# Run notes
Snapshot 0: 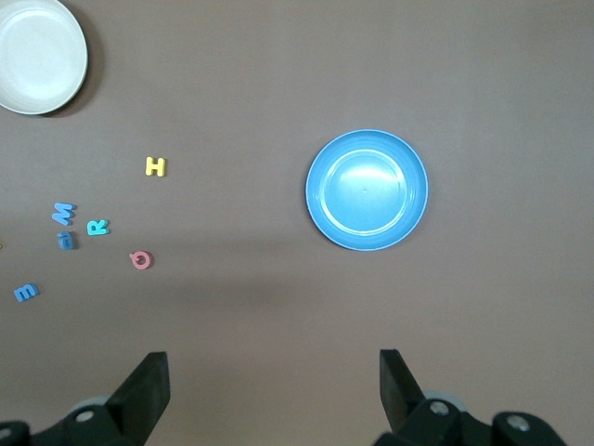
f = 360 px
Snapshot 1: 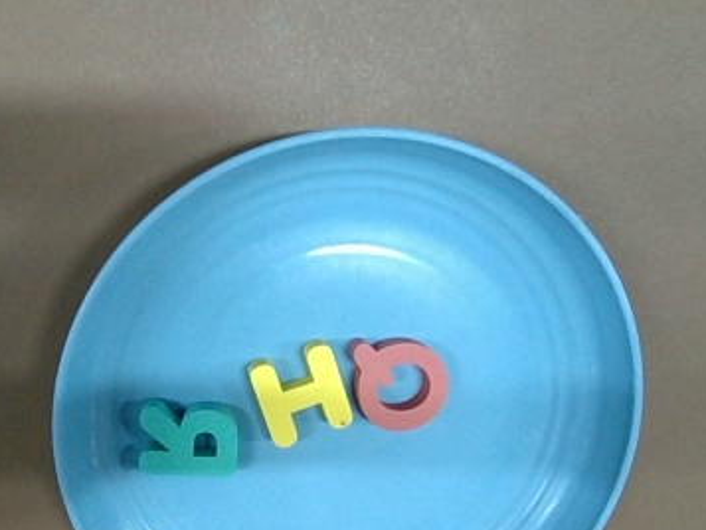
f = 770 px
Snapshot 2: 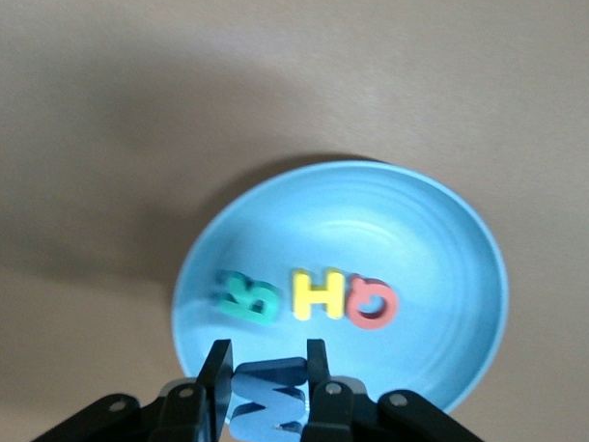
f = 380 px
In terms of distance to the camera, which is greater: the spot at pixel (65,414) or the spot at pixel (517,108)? spot at pixel (65,414)
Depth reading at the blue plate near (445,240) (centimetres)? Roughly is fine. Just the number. 23
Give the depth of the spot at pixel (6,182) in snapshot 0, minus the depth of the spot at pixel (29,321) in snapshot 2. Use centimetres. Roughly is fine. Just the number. 41
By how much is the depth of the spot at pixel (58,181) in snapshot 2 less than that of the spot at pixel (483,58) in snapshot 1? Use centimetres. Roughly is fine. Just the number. 5
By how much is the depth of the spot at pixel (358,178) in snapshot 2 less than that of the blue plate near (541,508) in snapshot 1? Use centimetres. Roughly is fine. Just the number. 8
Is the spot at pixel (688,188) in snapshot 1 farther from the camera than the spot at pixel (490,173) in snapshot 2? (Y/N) Y
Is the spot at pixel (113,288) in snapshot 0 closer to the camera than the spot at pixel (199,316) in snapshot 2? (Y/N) N
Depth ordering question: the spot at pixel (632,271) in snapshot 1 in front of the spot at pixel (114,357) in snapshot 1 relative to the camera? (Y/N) N
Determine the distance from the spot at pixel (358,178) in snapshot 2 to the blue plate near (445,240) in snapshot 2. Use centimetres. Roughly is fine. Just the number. 7
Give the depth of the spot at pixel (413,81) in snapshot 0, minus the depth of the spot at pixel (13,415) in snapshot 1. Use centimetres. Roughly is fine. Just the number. 34
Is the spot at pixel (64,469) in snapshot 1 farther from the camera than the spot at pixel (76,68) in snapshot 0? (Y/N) N
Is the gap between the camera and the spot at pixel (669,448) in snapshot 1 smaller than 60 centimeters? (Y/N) Y
